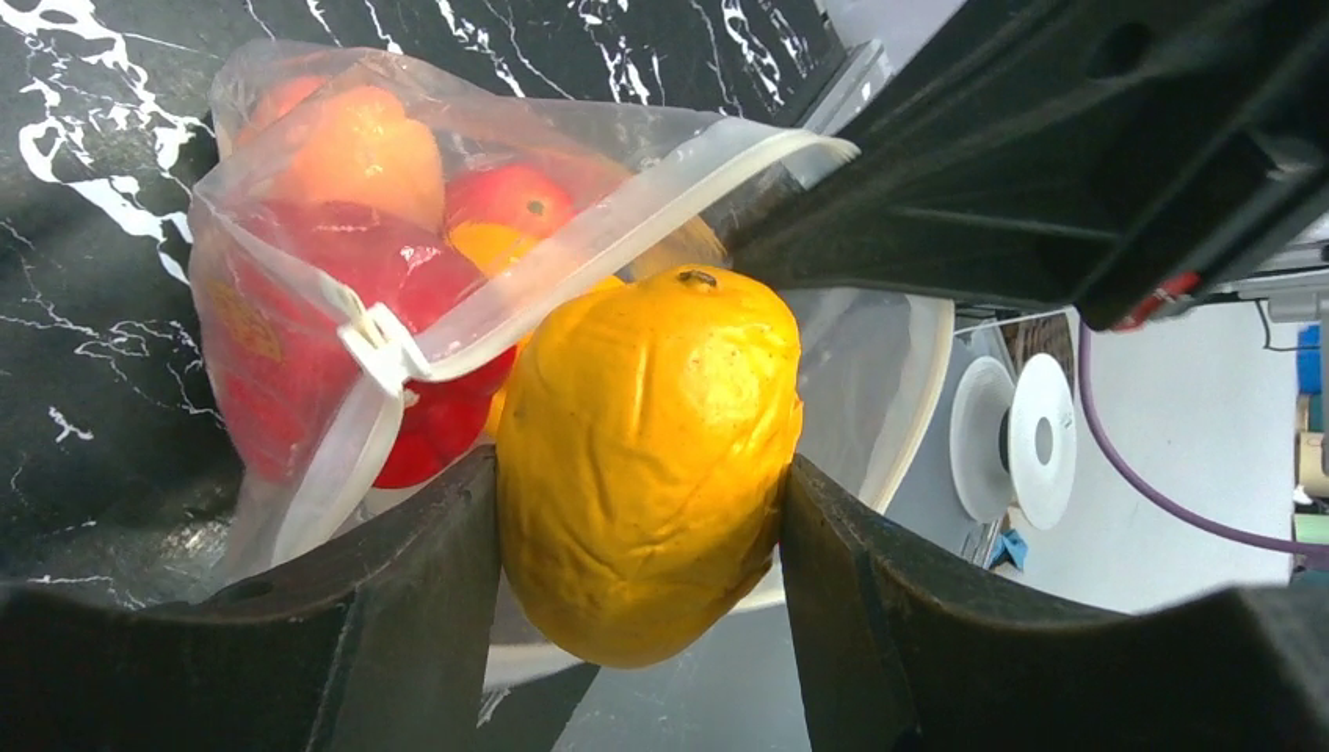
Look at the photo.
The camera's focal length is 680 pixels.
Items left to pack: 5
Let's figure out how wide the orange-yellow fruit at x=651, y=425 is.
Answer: About 55 millimetres across.
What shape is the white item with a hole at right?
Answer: It is a round disc with a hole in the middle.
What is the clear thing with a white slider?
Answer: It is a clear plastic zip bag.
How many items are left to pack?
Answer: There are 5 items left to pack.
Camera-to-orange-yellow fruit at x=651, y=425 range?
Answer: Maybe 114 millimetres.
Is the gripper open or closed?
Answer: Closed around a yellow object.
